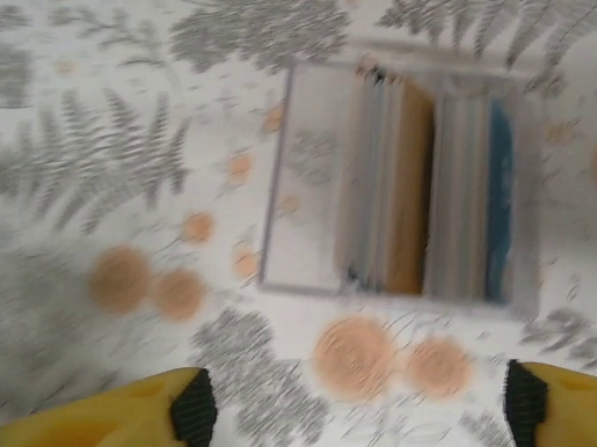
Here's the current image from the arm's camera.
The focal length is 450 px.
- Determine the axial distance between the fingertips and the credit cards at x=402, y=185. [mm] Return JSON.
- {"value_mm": 97}
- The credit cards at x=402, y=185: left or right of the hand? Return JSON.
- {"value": "right"}
